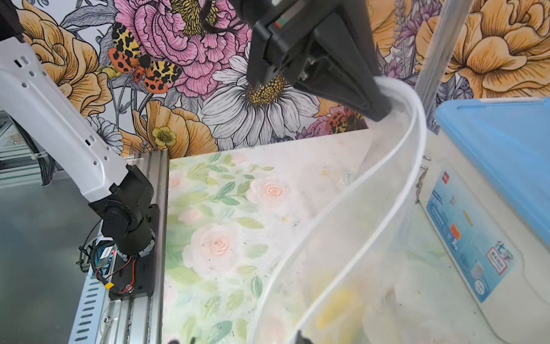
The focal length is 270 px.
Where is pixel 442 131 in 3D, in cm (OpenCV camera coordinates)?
(26.5, -5.8, 48.5)

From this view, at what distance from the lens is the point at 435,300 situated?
42.3cm

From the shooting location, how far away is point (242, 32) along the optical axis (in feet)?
2.016

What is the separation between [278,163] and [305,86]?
42.4 centimetres

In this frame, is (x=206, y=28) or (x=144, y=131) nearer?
(x=206, y=28)

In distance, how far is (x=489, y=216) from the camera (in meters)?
0.387

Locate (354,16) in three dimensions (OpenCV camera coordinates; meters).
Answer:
(0.054, -0.102, 0.212)

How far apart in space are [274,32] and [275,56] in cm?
1.5

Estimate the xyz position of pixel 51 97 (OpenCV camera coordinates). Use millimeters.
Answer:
(-268, -84, 300)

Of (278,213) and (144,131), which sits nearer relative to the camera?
(278,213)

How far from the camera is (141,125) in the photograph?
2.158 feet

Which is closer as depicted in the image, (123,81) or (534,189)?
(534,189)

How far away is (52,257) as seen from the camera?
1.431 ft

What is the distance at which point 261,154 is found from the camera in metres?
0.693

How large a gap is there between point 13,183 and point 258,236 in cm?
61.3

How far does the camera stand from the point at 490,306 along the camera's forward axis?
1.273ft

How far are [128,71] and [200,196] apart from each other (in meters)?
0.306

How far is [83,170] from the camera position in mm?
332

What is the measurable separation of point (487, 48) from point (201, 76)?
0.631 m

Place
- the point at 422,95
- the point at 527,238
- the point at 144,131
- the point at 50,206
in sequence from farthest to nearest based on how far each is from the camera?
the point at 422,95 → the point at 144,131 → the point at 50,206 → the point at 527,238

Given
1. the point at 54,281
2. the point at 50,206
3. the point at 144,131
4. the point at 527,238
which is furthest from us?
the point at 144,131

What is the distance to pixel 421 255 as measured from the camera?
0.483 m
